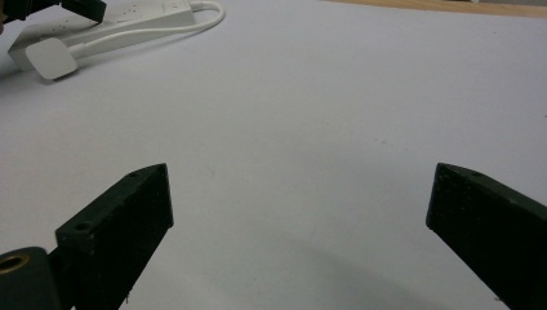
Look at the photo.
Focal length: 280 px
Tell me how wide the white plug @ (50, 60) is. around 37 mm
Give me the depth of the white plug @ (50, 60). around 298 mm
